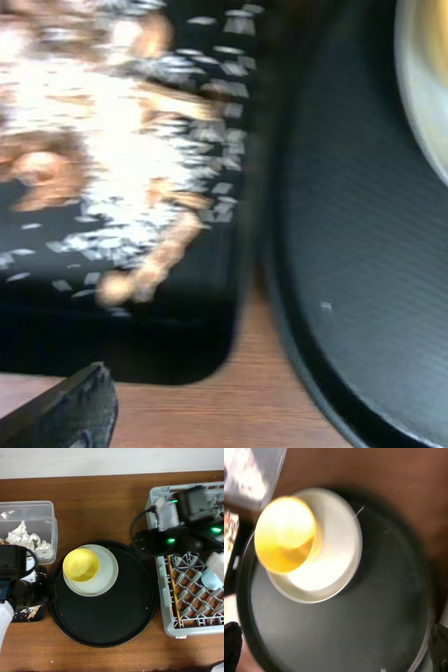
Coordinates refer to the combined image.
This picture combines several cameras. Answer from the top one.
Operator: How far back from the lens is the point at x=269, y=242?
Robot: about 208 mm
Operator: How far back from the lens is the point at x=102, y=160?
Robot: about 209 mm
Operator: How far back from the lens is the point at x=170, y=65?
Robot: about 204 mm
